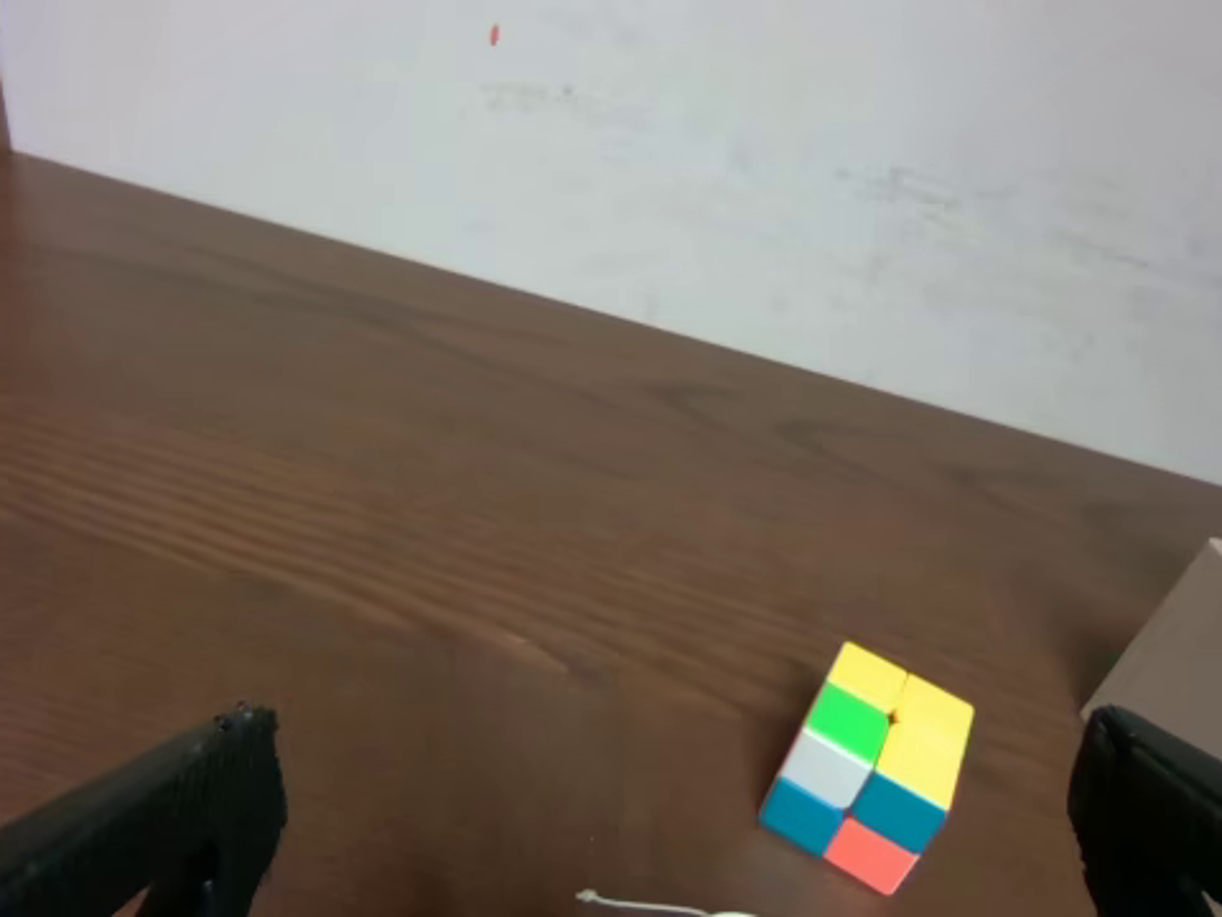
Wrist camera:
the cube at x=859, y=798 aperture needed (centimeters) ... 4.9
